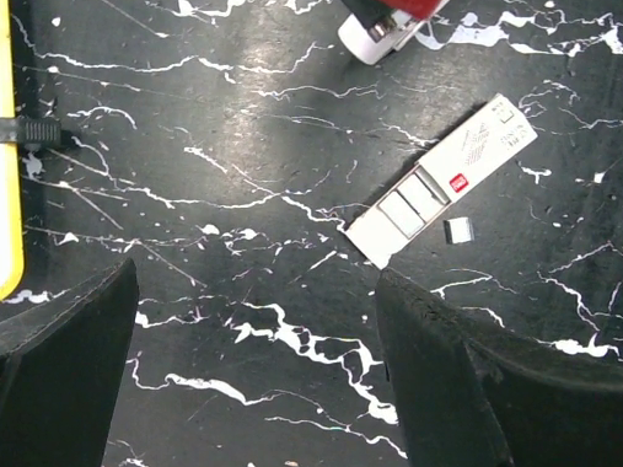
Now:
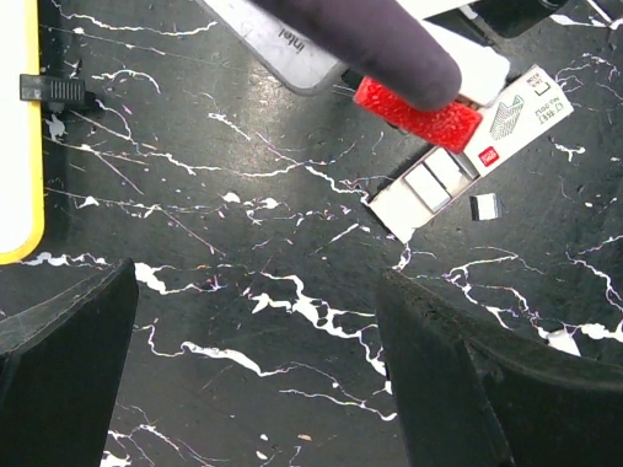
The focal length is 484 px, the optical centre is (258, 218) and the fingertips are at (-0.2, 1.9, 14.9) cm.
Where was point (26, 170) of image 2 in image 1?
[4, 210]
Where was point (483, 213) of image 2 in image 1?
[456, 237]
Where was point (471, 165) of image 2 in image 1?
[442, 191]
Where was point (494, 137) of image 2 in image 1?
[463, 163]
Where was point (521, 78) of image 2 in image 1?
[486, 106]
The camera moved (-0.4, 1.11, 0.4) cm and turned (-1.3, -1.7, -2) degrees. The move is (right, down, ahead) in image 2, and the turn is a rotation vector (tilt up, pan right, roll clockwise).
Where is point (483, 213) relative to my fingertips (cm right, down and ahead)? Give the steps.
In image 1: (456, 237)
Lens distortion: small
With the camera's turn undone = (456, 237) rotated by (1.3, 1.7, 2) degrees = (472, 233)
Disparity in y = 233 - 213 = 20 px
Pixels from centre = 233 - 218 = 15 px
Depth = (focal length * move down - pixels from centre * move ahead) / disparity = (484 * 1.11 - 15 * 0.4) / 20 = (537.24 - 6) / 20 = 531.24 / 20 = 26.6 cm
Right of the camera ~ 12.5 cm
Down from the camera ~ -0.2 cm
Offset = (right, down, depth) - fingertips = (12.5, -0.2, 26.6) - (-0.2, 1.9, 14.9) = (12.7, -2.1, 11.7) cm
Between the fingers? no
